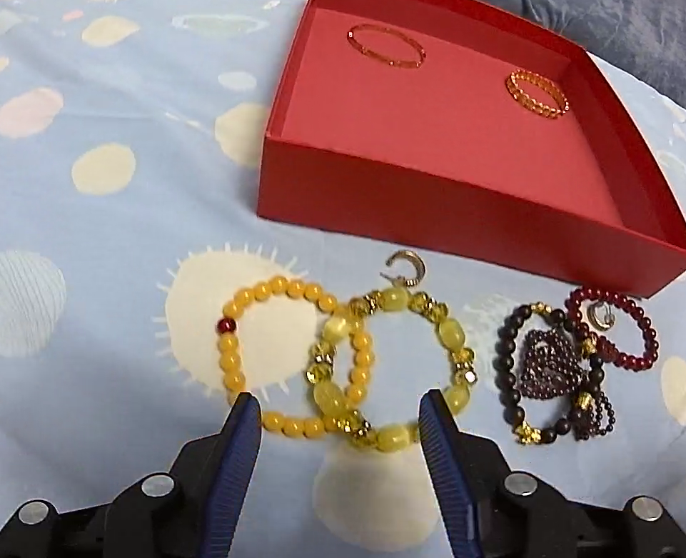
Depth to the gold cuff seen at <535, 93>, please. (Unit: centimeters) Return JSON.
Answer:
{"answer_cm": 32.5}
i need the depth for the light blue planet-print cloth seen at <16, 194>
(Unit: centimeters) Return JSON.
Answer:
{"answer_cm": 16.9}
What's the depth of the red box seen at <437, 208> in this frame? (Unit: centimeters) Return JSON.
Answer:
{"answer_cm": 18.0}
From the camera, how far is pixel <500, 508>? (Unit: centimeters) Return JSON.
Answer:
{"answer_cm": 7.2}
